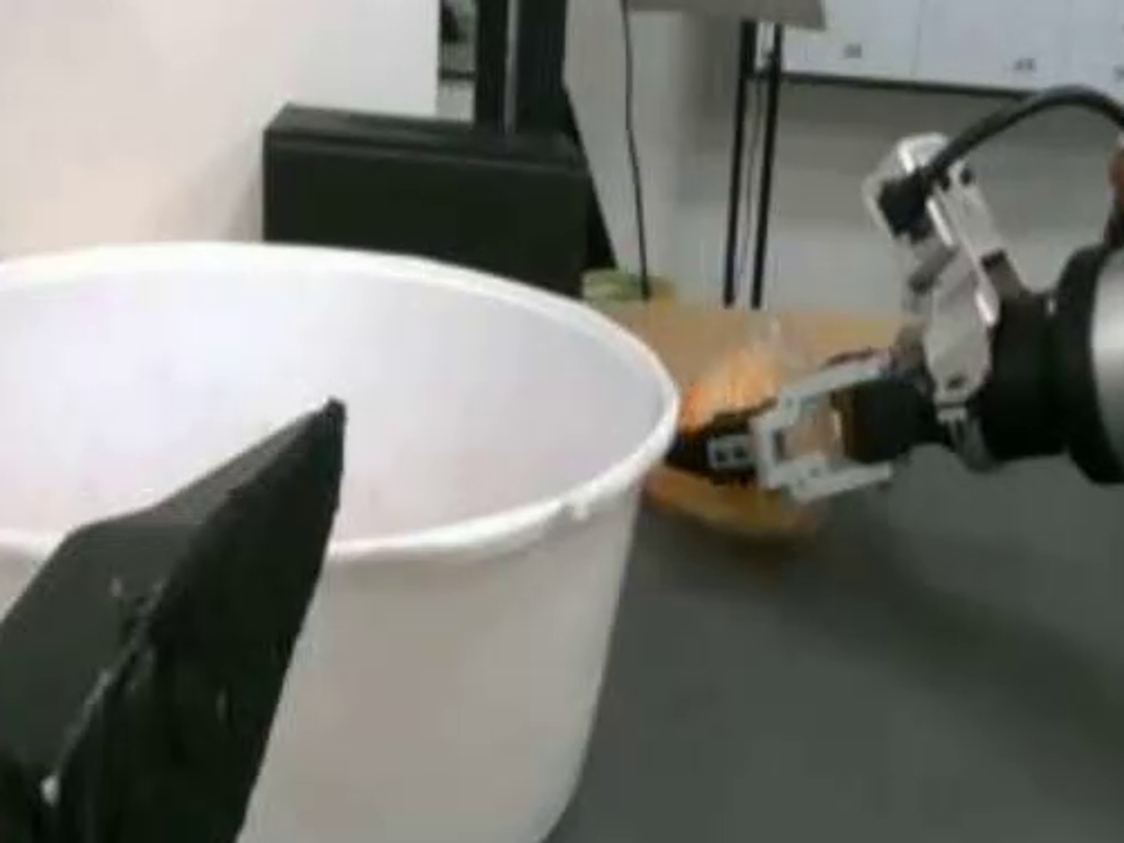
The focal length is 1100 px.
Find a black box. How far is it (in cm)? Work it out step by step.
Position in the image: (429, 187)
Edge pixels: (263, 161), (591, 221)
Apparent size = √((591 − 263)² + (221 − 161)²) = 333 px
Actual size ≈ 20.5 cm
Distance from the camera = focal length × actual size / apparent size = 1100 × 20.5 / 333 = 67.7 cm
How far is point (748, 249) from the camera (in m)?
3.167
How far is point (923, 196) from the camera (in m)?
0.430
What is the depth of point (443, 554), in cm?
23.9
